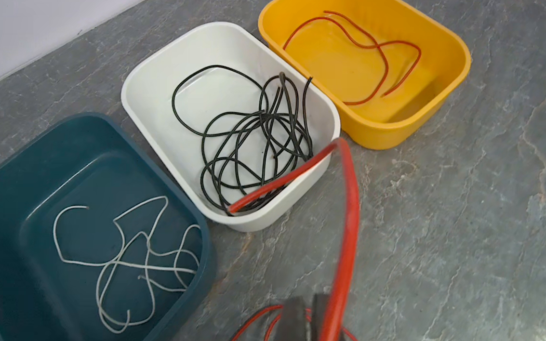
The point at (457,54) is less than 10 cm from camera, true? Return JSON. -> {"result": false}
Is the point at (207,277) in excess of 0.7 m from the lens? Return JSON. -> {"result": false}
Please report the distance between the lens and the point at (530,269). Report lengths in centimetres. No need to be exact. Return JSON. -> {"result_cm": 29}
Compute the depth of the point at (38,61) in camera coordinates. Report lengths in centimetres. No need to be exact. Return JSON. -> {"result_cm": 53}
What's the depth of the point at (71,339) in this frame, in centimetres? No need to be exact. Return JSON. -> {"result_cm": 33}
